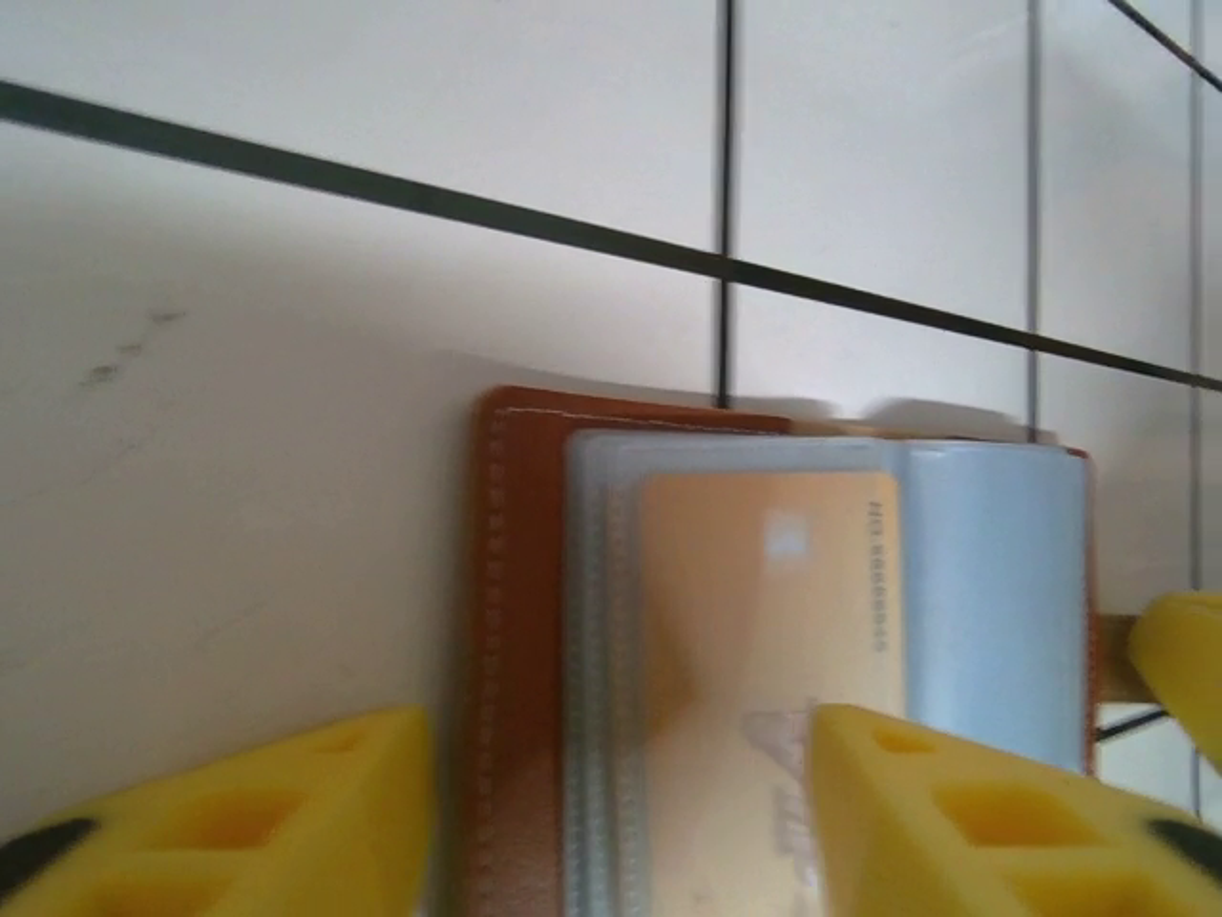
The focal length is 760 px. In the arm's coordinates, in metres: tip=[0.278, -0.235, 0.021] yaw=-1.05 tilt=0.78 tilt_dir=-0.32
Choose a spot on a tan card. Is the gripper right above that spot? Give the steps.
Tan card: pixel (766, 631)
Spot straight below the gripper: (601, 730)
Error right in the picture ≈ 0.027 m
Error up in the picture ≈ 0.010 m
Picture right, in the arm's axes = (cos(yaw), sin(yaw)) = (cos(-1.05), sin(-1.05)) = (0.498, -0.867)
Picture up, in the arm's axes = (-sin(yaw), cos(yaw)) = (0.867, 0.498)
Move = error right × picture right + error up × picture up = 0.027 × (0.498, -0.867) + 0.010 × (0.867, 0.498) = (0.022, -0.018) m
Goal = tip + move = (0.278, -0.235) + (0.022, -0.018) = (0.300, -0.253) m
Distance to move = √(0.022² + (-0.018)²) = 0.028 m
Lined up (within 0.02 m)? 0.028 ≥ 0.02, so no
